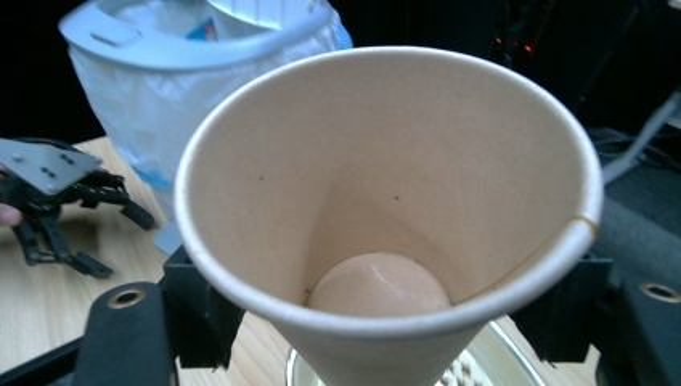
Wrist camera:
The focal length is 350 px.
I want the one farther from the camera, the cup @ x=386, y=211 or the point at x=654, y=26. point at x=654, y=26
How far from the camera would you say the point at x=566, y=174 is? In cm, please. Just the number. 6.5
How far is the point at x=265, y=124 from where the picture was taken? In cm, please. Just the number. 8.9
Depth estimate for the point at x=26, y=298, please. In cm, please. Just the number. 36.4
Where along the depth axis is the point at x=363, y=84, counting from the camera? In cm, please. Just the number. 9.5
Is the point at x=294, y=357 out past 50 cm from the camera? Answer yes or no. no
